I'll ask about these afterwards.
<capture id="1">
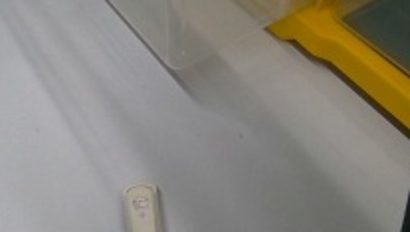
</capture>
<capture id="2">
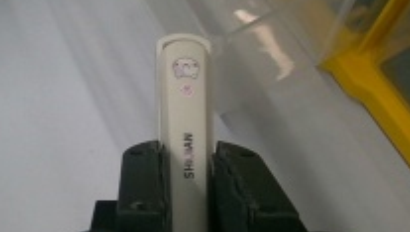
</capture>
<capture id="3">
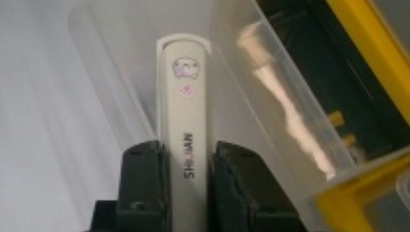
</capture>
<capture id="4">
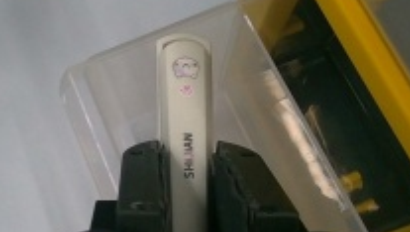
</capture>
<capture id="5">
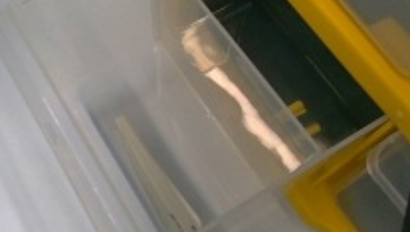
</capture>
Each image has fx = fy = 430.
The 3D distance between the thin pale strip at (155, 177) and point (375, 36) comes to 142 millimeters.
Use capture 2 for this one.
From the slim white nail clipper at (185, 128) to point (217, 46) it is 85 millimeters.
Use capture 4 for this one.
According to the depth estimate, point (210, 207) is 91 millimeters from the camera.
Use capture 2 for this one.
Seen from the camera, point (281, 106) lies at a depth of 269 millimeters.
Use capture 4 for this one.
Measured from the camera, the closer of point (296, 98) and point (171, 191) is point (171, 191).
